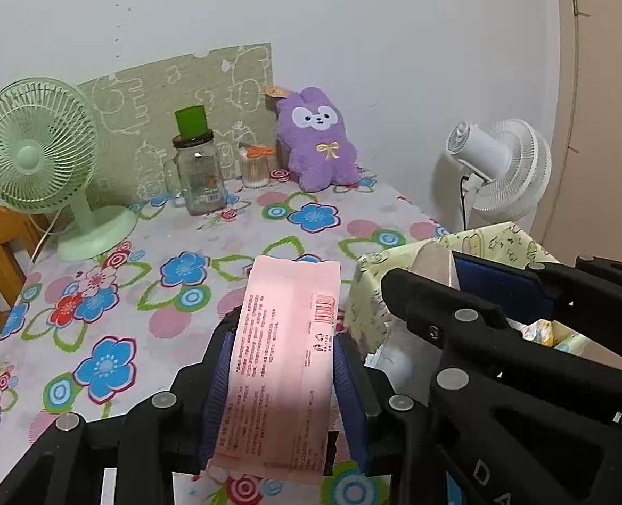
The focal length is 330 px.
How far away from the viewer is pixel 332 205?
0.559 meters

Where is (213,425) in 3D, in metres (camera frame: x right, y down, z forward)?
(-0.026, 0.049, 0.080)

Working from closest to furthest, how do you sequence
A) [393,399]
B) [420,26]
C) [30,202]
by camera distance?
[393,399], [30,202], [420,26]

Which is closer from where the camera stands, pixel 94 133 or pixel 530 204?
pixel 94 133

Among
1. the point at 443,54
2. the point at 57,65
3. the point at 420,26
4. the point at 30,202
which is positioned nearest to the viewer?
the point at 30,202

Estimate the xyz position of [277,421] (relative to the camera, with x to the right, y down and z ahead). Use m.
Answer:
(-0.010, 0.058, 0.101)

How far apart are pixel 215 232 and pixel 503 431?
502 mm

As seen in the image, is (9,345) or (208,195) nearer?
(9,345)

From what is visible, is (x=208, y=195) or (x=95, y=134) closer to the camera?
(x=95, y=134)

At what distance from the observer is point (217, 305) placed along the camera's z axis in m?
0.373

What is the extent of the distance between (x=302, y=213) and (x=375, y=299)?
32.8 cm

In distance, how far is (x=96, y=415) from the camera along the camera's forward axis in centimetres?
24.3

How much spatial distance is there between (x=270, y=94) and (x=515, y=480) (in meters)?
0.675

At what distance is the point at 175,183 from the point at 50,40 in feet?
1.411

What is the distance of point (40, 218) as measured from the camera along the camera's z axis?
1.742 ft

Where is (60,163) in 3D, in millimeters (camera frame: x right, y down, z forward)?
(-344, -127, 345)

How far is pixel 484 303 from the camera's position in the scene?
86mm

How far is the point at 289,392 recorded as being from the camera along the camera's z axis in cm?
10.7

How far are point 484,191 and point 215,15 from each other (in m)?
0.738

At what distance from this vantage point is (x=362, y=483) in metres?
0.205

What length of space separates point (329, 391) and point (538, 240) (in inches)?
55.73

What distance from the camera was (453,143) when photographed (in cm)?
72.2

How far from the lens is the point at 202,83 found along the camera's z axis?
55.9 cm
